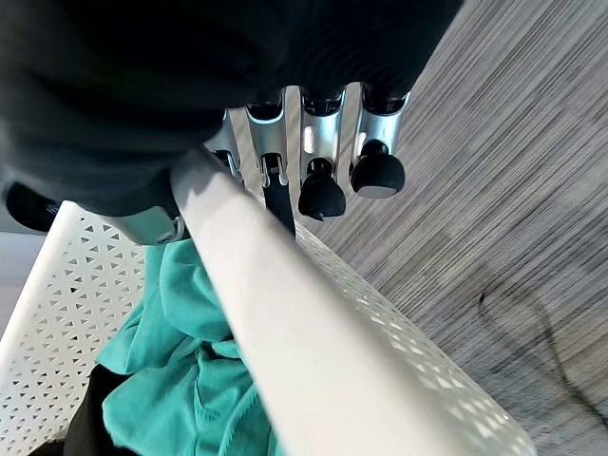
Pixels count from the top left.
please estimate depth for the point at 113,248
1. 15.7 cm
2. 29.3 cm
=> 1. 15.7 cm
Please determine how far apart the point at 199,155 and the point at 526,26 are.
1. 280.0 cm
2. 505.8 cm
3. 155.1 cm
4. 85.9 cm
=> 4. 85.9 cm
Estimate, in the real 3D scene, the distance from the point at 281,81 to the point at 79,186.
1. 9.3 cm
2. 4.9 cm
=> 2. 4.9 cm
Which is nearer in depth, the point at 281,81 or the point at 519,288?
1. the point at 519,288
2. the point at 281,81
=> 2. the point at 281,81
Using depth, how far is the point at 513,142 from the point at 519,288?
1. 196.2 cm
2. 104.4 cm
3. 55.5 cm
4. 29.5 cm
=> 4. 29.5 cm
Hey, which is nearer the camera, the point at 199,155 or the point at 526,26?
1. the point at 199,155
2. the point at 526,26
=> 1. the point at 199,155
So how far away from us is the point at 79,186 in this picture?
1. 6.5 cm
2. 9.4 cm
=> 1. 6.5 cm
